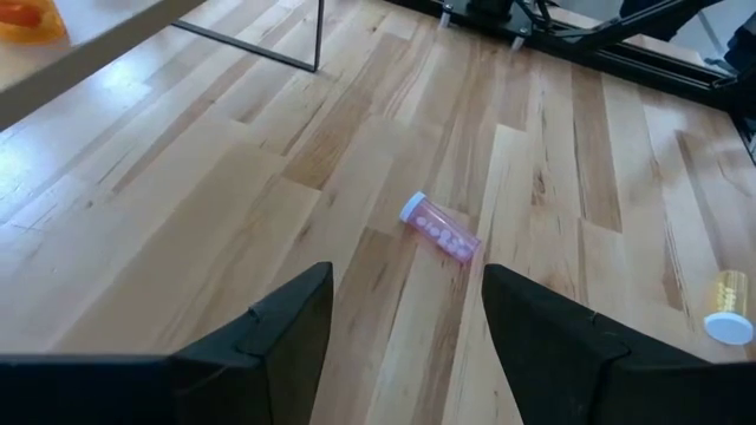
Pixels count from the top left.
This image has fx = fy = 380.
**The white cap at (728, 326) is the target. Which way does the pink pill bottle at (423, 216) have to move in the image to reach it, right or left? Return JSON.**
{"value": "right"}

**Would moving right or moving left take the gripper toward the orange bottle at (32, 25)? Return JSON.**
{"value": "left"}

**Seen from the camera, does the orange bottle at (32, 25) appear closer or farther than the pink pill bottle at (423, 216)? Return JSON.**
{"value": "closer"}

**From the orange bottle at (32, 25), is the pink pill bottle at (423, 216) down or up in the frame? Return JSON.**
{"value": "down"}

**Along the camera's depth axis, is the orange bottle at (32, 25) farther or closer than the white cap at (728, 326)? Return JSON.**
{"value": "closer"}

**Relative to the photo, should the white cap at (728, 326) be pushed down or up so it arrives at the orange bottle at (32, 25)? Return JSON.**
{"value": "up"}

